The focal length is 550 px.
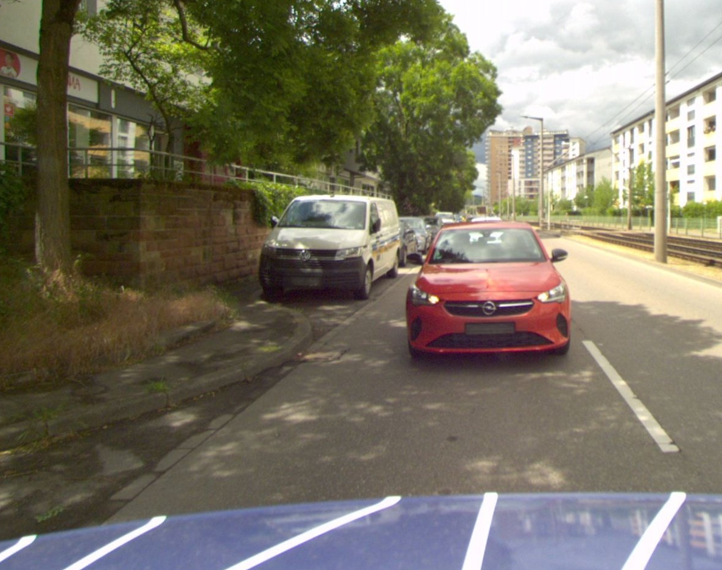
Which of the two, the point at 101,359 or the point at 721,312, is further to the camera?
the point at 721,312

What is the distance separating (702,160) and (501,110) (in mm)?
29192

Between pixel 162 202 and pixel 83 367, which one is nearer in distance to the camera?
pixel 83 367

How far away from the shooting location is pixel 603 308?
890 cm

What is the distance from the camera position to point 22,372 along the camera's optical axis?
5494 millimetres

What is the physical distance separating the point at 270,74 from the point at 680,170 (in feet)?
193

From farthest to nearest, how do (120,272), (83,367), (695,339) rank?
(120,272), (695,339), (83,367)

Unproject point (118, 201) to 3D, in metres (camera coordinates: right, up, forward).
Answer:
(-3.21, 1.22, 8.65)

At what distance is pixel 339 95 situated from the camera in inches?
273

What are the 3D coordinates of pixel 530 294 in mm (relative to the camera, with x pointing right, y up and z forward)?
(1713, -105, 5336)

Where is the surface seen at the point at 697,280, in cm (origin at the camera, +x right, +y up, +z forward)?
(741, 3, 1097)

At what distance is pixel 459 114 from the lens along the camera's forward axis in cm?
2940

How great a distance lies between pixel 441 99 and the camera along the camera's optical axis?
94.0ft

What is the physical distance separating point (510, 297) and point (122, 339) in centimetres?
374

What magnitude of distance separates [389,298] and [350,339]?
12.0 ft

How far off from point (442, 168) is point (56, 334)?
1159 inches

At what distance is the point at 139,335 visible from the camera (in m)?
6.21

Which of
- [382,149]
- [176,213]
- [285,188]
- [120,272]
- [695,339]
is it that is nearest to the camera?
[695,339]

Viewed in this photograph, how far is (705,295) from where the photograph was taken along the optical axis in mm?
9215

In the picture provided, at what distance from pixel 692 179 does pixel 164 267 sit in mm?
53926

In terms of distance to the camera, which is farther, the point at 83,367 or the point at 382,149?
the point at 382,149

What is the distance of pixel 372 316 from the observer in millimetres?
9541

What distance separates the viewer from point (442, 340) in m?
5.19
